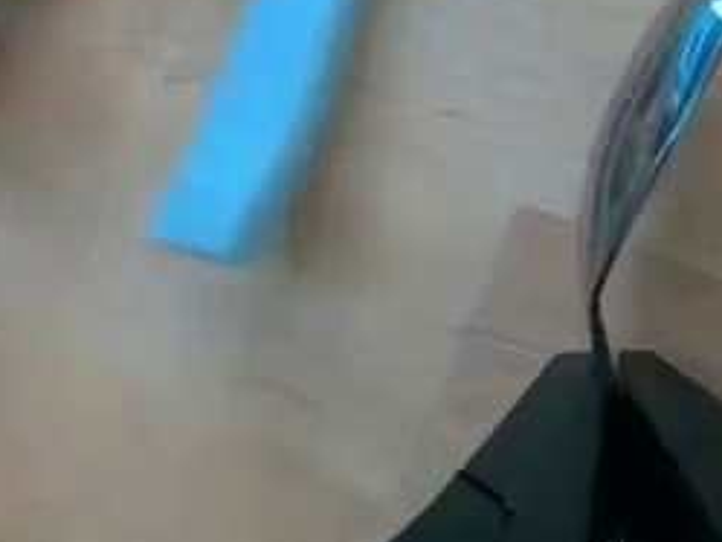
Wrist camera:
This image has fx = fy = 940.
the surface at [160, 27] observed depth - 15.4 cm
closer to camera (the surface at [700, 82] vs the surface at [311, 410]) - The surface at [700, 82]
less depth (the surface at [143, 213] vs the surface at [700, 340]) - The surface at [700, 340]
the thin shiny silver packet at [700, 18] camera depth - 10.1 cm
lens-to-surface at [430, 189] distance - 12.8 cm
